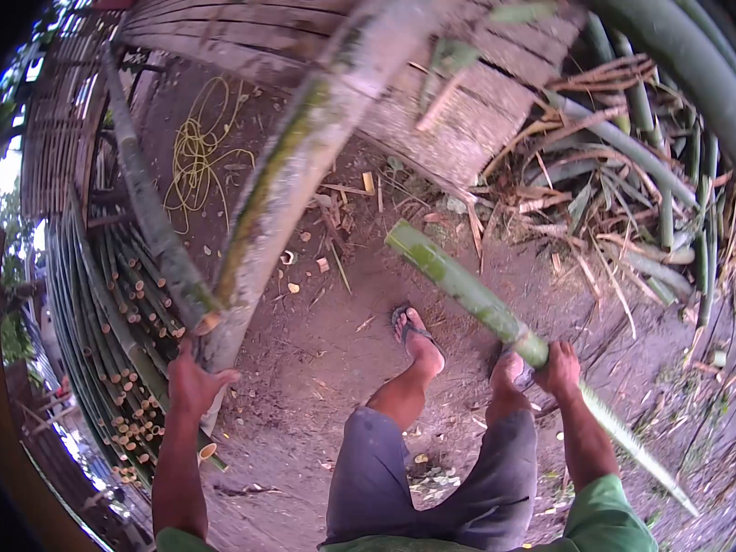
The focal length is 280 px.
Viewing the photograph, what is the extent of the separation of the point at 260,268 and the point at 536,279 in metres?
0.72

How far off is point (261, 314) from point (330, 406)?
469 millimetres

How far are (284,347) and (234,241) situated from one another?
3.069 feet

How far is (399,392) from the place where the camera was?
62.7 cm

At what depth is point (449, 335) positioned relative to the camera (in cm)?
85.4

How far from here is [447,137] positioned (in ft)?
0.65

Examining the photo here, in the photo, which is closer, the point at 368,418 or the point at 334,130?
the point at 334,130

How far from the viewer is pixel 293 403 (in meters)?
1.13

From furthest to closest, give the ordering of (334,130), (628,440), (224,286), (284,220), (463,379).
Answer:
(463,379) > (628,440) > (224,286) > (284,220) > (334,130)

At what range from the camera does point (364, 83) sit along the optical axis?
174 millimetres

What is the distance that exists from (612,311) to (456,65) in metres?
0.84

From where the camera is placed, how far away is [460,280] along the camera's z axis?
0.49 metres

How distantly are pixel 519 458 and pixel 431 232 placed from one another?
623 mm

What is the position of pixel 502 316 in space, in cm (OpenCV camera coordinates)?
(24.8, 7.6, 48.2)

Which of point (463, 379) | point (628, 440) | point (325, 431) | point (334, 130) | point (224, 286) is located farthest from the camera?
point (325, 431)

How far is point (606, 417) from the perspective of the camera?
1.500 ft

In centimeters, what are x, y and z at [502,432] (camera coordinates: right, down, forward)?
(24.1, 28.7, 41.7)

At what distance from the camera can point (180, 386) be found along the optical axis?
0.31 metres

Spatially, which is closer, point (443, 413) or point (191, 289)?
point (191, 289)

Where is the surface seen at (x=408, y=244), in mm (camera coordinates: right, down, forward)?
(73, -56, 501)

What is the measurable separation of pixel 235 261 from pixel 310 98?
0.17 metres

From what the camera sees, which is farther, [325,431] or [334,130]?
[325,431]

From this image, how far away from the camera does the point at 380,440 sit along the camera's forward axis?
471mm
